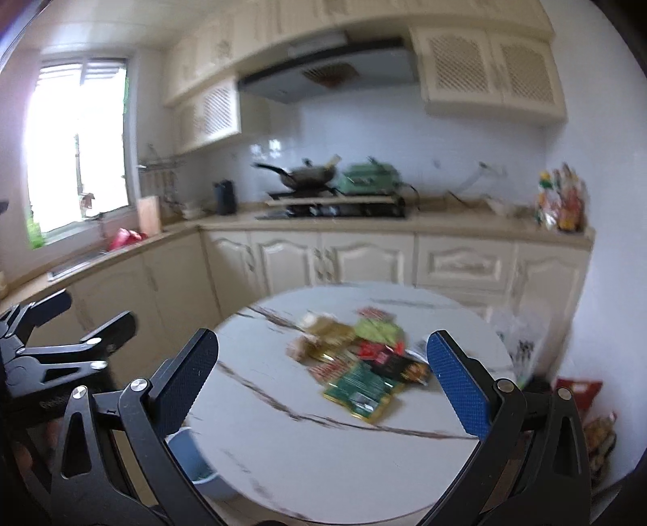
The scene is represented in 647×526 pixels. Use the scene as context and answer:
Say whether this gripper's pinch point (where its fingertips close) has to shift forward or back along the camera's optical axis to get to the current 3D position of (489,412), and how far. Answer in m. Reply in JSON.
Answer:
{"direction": "back", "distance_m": 0.076}

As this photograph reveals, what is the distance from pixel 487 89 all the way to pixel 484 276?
32.02 inches

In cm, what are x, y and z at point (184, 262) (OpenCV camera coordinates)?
(-77.2, 1.5, 126.3)

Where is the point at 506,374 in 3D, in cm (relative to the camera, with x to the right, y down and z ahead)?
(28.1, 17.3, 27.1)

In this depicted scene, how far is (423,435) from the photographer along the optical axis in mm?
221

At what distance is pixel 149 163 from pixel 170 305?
1092 millimetres

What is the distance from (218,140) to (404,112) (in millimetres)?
1187

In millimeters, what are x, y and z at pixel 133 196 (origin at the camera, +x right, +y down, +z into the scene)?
(-1394, -473, 1433)

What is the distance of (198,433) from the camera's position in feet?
0.782

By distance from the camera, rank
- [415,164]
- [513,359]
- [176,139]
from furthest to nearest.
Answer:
[176,139] > [415,164] > [513,359]

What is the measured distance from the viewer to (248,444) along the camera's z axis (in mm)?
231

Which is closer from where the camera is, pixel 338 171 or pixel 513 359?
pixel 513 359

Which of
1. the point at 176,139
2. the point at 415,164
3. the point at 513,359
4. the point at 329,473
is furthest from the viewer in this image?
the point at 176,139

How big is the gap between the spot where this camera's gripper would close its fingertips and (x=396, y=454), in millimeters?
210

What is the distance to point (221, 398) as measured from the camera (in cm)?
30.2

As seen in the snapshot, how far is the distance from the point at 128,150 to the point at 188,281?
45.07 inches

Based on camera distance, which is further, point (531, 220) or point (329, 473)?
point (531, 220)

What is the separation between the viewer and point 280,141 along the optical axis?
1.563 meters

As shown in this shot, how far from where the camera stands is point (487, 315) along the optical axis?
2.700ft

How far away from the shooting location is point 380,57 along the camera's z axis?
2.580 ft

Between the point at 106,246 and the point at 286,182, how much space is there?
1184 millimetres

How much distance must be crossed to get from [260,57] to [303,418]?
5.176ft

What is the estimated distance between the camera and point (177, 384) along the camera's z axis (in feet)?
0.223

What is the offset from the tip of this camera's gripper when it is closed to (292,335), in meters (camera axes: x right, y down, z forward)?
(-0.055, 0.103, 0.322)

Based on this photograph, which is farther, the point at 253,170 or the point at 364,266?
the point at 253,170

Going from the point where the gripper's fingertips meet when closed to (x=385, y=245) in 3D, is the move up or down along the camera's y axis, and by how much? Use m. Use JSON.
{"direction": "up", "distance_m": 0.093}

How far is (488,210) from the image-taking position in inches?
43.13
